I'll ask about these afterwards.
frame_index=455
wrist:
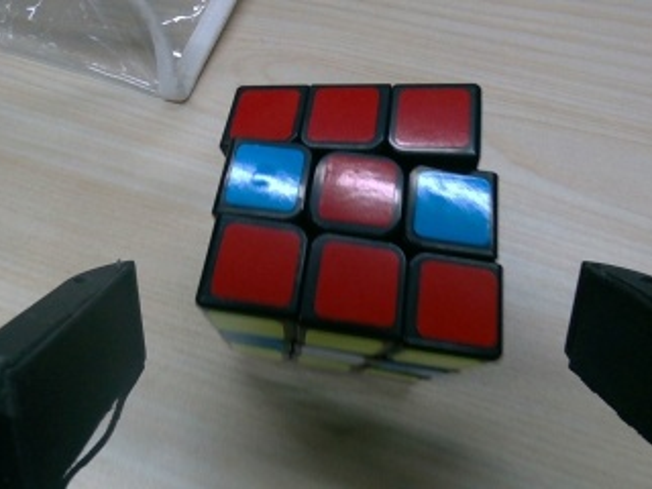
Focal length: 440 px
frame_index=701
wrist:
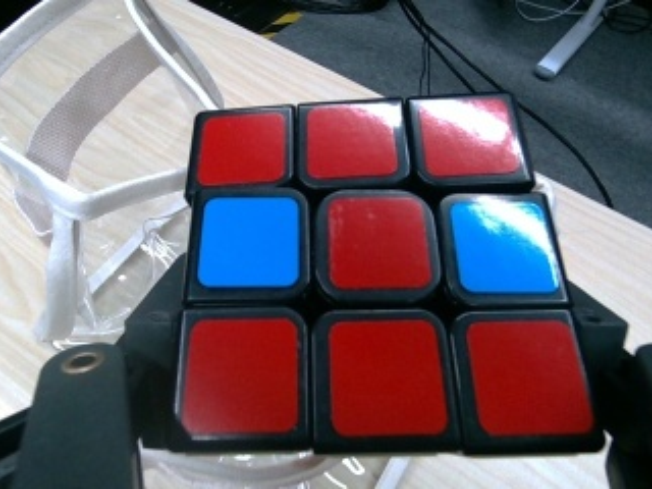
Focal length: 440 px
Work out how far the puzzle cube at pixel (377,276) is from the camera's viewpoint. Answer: The photo places the puzzle cube at pixel (377,276) at a depth of 73 millimetres.
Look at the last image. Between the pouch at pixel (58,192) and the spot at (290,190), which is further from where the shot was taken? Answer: Seen from the camera, of the spot at (290,190) and the pouch at pixel (58,192) the further one is the pouch at pixel (58,192).
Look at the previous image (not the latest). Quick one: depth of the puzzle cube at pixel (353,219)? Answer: Looking through the camera, the puzzle cube at pixel (353,219) is about 87 millimetres away.
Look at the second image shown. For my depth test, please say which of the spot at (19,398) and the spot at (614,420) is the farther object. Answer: Comparing how far the spot at (19,398) and the spot at (614,420) are from the camera, the farther is the spot at (19,398).
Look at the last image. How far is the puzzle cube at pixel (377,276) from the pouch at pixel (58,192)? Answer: distance from the puzzle cube at pixel (377,276) to the pouch at pixel (58,192) is roughly 132 millimetres
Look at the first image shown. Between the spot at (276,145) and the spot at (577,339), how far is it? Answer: The distance separating the spot at (577,339) and the spot at (276,145) is roughly 71 millimetres.
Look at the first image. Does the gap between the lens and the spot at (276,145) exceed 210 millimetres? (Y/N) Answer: N
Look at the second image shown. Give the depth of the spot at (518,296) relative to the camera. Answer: Seen from the camera, the spot at (518,296) lies at a depth of 72 millimetres.
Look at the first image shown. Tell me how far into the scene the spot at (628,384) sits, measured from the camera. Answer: The depth of the spot at (628,384) is 75 millimetres.
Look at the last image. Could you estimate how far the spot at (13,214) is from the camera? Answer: Relative to the camera, the spot at (13,214) sits at a depth of 354 millimetres.
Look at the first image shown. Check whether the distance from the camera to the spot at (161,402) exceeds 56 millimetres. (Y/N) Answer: Y
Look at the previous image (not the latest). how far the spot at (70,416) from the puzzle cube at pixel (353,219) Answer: From the spot at (70,416) to the puzzle cube at pixel (353,219) it is 58 millimetres.
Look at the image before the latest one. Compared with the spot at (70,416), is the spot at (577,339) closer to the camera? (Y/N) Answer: N
